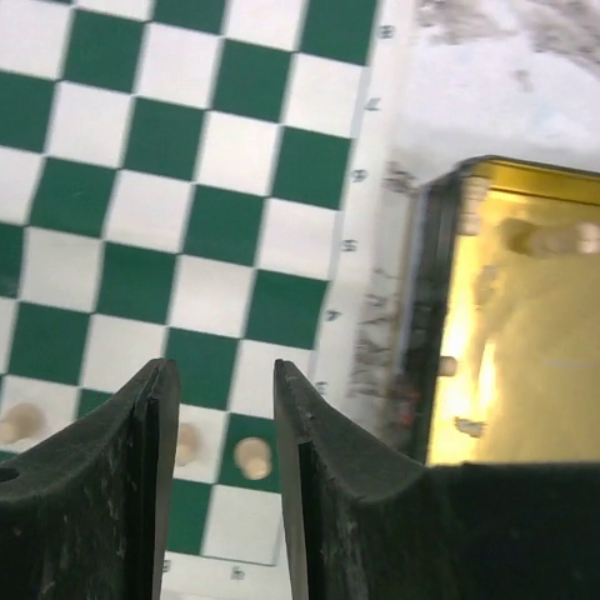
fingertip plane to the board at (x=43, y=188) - 13.0 cm.
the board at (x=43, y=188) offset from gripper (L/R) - Left: 9.2 cm.
